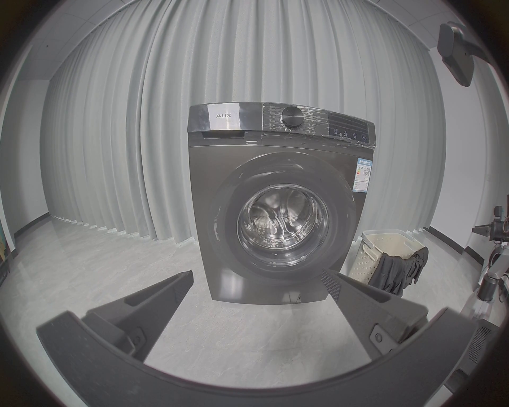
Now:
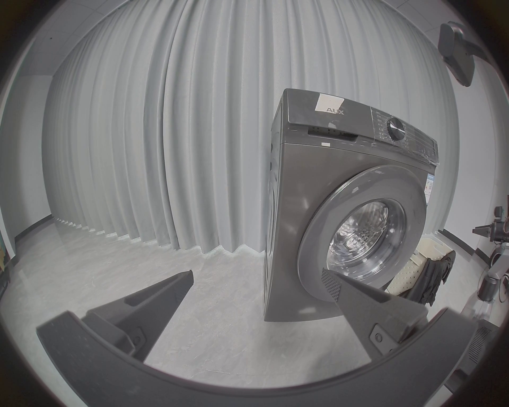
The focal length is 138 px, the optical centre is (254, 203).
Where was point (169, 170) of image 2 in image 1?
[145, 170]
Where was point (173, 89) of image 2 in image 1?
[148, 101]
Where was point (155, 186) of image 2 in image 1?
[136, 184]
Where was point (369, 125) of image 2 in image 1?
[258, 120]
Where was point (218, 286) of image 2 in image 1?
[182, 269]
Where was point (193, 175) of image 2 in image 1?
[165, 173]
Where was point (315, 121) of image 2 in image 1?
[205, 127]
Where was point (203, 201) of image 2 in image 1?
[174, 196]
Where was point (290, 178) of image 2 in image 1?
[195, 171]
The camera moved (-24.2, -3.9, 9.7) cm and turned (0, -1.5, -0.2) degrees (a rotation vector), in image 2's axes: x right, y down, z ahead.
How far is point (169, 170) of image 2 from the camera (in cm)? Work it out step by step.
Same point in image 1: (145, 170)
Lens distortion: too large to triangulate
Depth by eye ≈ 75.7 cm
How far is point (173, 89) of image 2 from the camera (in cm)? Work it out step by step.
Same point in image 1: (148, 101)
Lens distortion: too large to triangulate
Depth by eye ≈ 60.5 cm
